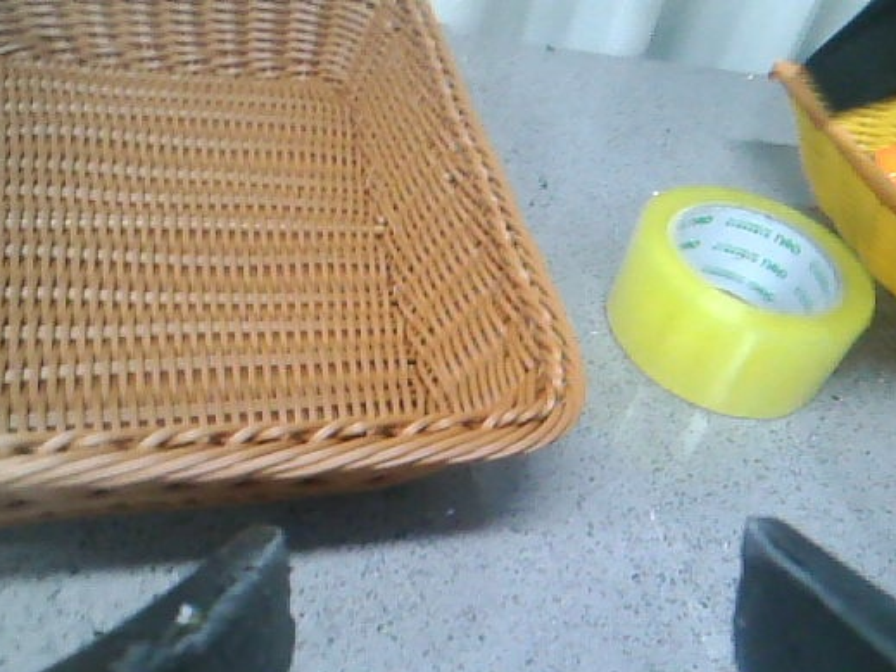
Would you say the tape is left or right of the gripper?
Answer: Right
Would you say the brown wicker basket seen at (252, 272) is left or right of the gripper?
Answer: Left
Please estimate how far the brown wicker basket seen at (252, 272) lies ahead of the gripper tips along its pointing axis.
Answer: 246 mm
